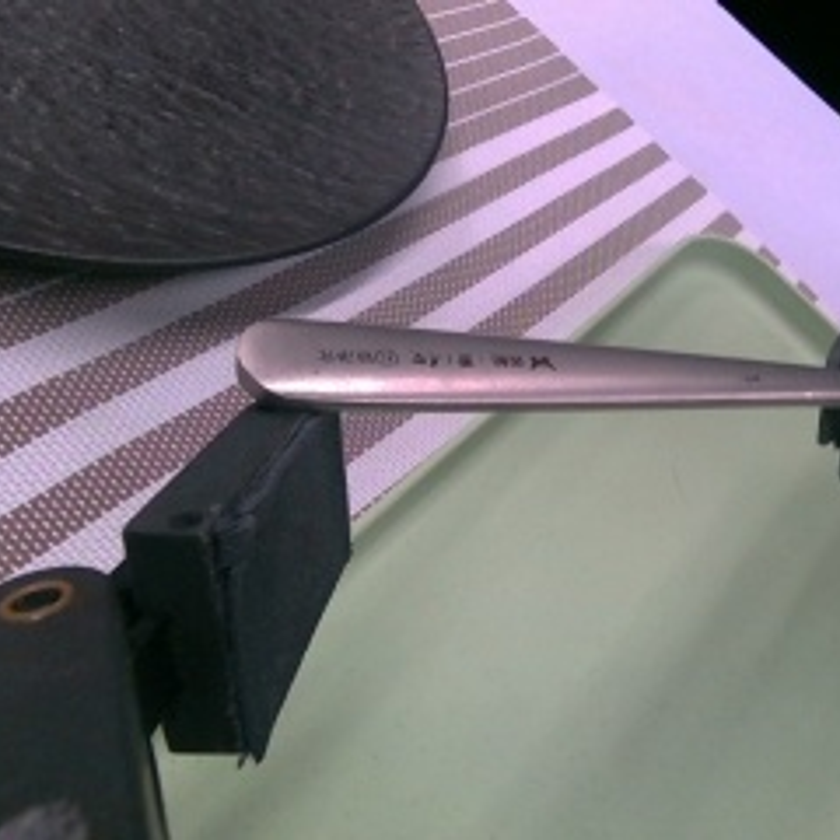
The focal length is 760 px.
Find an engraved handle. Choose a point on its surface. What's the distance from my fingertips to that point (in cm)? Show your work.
Where the fingertips would meet: pixel (599, 434), depth ≈ 11.2 cm
Engraved handle: pixel (491, 372), depth ≈ 9.0 cm
Forward = object depth − fingertip depth = 9.0 − 11.2 = -2.2 cm
Right of the fingertips ≈ -1.5 cm
Down from the fingertips ≈ -0.8 cm
Distance = √(forward² + right² + down²) = √((-2.2)² + (-1.5)² + (-0.8)²) = 2.8 cm
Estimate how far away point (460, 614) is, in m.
0.183
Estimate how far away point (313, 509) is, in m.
0.084
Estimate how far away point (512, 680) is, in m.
0.181
